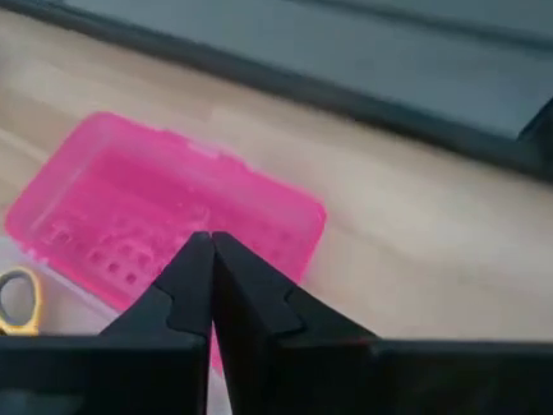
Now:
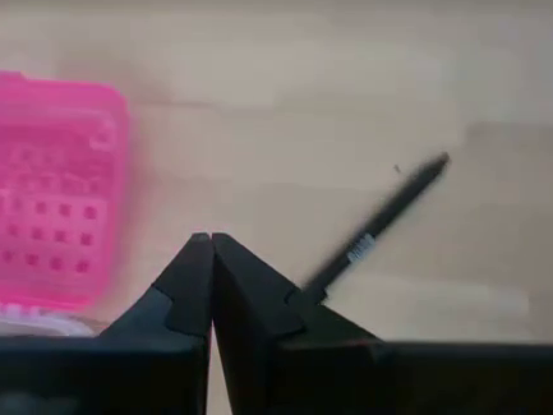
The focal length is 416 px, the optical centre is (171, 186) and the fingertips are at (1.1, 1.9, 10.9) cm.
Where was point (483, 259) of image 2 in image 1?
out of view
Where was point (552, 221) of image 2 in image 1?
out of view
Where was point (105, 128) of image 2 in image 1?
[295, 229]
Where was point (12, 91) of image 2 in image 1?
[229, 172]
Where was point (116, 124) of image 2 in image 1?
[311, 230]
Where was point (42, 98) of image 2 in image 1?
[253, 187]
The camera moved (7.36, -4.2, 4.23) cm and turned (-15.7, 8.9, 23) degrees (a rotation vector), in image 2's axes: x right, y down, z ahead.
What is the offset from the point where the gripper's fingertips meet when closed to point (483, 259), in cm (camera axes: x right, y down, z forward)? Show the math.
Match in image 1: out of view, so can't triangulate
Estimated depth: about 22.3 cm
Right of the camera: about 17.0 cm
Down from the camera: about 4.0 cm
Offset = (right, down, depth) - fingertips = (17.0, 4.0, 22.3) - (1.1, 1.9, 10.9) = (15.9, 2.1, 11.4) cm
Would closing now pinch that exact spot? no
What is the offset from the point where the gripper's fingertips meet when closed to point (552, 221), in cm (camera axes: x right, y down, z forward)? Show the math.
Match in image 1: out of view, so can't triangulate
Estimated depth: about 22.1 cm
Right of the camera: about 20.5 cm
Down from the camera: about 1.9 cm
Offset = (right, down, depth) - fingertips = (20.5, 1.9, 22.1) - (1.1, 1.9, 10.9) = (19.4, 0.0, 11.2) cm
Would closing now pinch that exact spot? no
